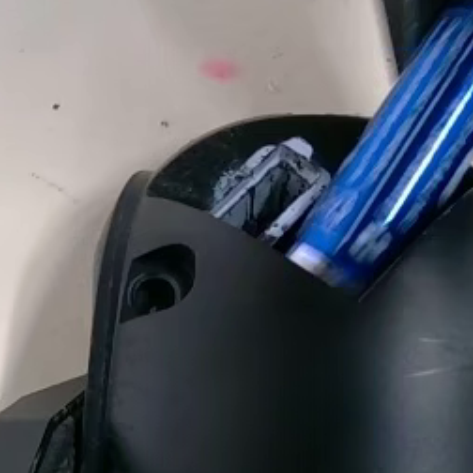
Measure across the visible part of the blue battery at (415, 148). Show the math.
Physical size ~ 1.3 cm
Edges: (371, 120), (461, 178)
Size in pixels = sqrt((461 - 371)**2 + (178 - 120)**2) = 107 px
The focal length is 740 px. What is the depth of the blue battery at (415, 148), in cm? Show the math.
Depth = focal length * physical size / size in pixels = 740 * 1.3 / 107 = 9.0 cm
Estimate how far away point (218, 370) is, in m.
0.078
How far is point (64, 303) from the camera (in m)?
0.110
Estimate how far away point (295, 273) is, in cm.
8.3
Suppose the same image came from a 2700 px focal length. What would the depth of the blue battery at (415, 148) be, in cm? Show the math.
Depth = focal length * physical size / size in pixels = 2700 * 1.3 / 107 = 32.8 cm
